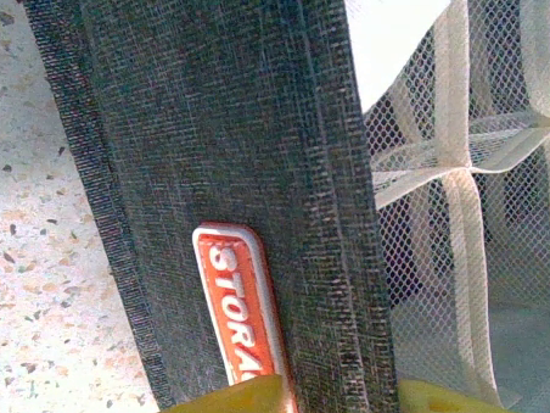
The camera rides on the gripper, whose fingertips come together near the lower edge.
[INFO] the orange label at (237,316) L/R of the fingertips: Left
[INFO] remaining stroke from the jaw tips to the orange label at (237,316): 1 centimeter
